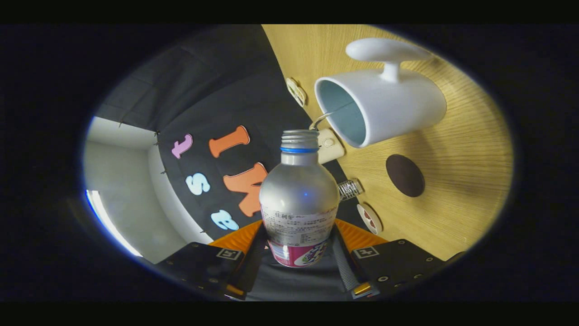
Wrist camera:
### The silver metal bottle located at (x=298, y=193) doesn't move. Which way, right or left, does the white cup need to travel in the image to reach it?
left

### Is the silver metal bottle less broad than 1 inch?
nope

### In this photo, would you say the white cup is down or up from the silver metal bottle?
up

